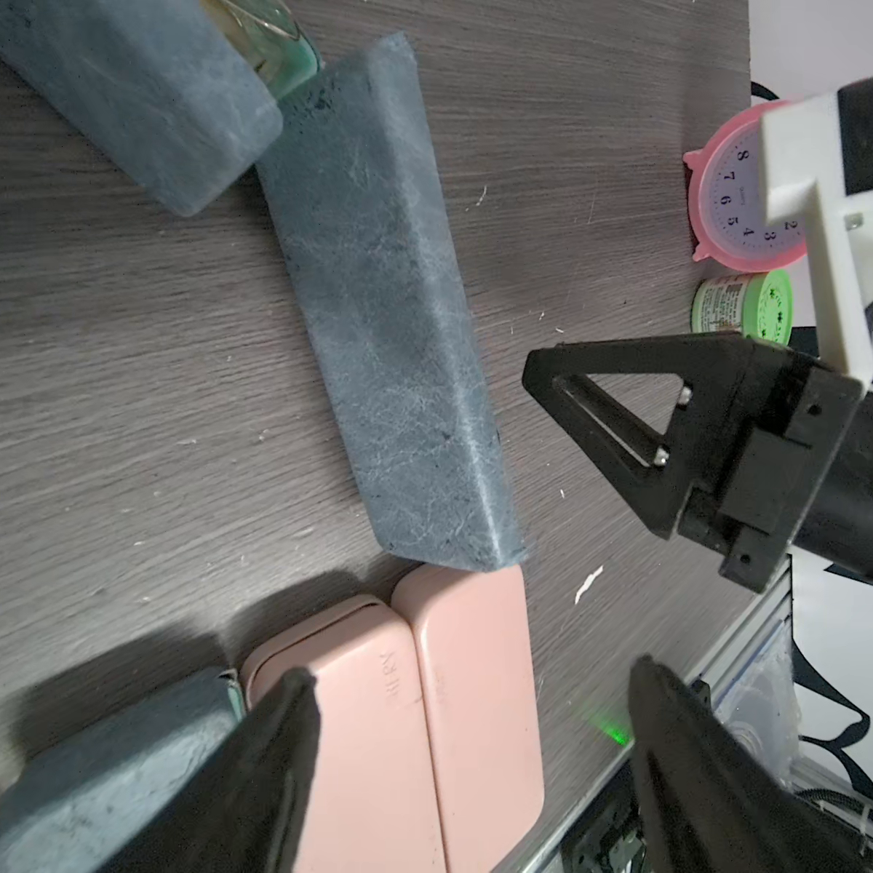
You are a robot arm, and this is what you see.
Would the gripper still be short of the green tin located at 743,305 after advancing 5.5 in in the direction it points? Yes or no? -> yes
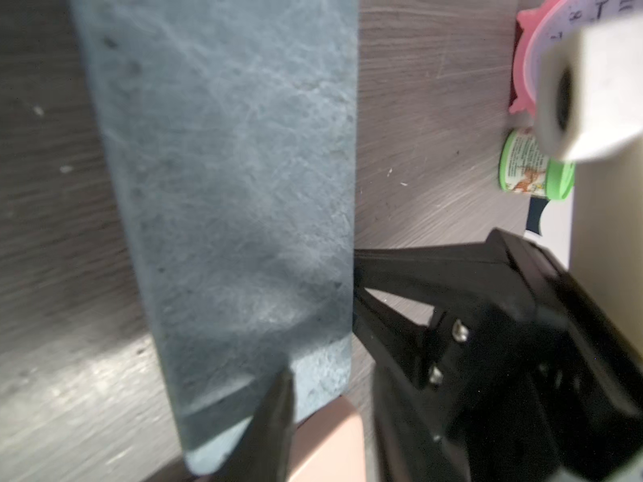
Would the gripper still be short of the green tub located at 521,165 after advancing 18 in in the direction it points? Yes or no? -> no
